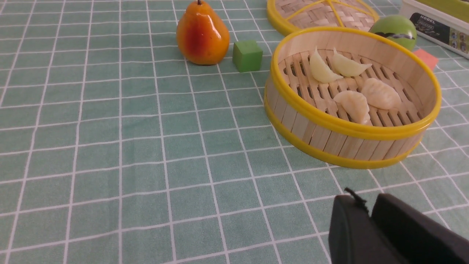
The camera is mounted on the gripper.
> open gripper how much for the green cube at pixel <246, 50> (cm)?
4.6
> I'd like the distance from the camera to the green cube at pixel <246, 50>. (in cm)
49.6
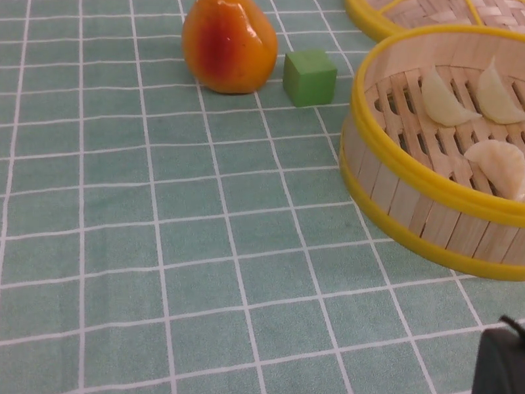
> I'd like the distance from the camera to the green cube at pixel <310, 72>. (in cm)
49.0
